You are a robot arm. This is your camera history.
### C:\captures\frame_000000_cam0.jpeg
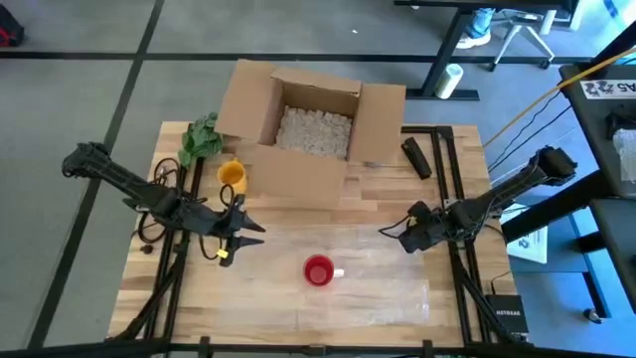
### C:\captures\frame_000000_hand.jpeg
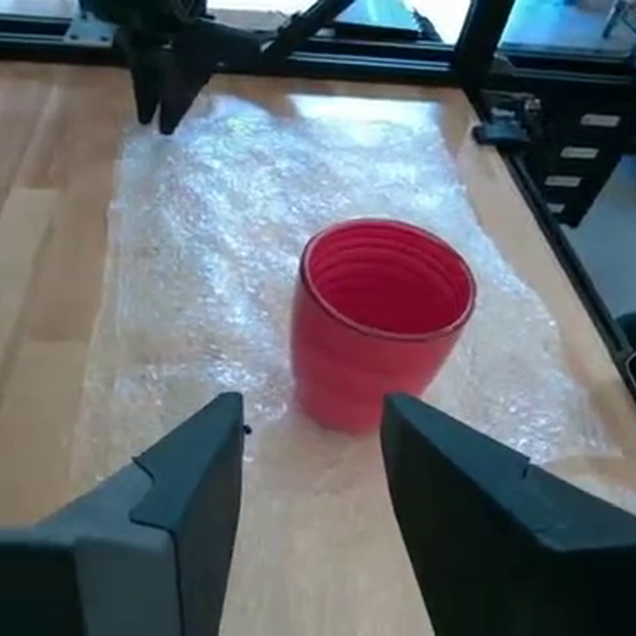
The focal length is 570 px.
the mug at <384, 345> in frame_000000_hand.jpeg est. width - 8 centimeters
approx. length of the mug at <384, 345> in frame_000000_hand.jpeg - 12 centimeters
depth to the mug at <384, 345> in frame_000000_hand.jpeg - 27 centimeters
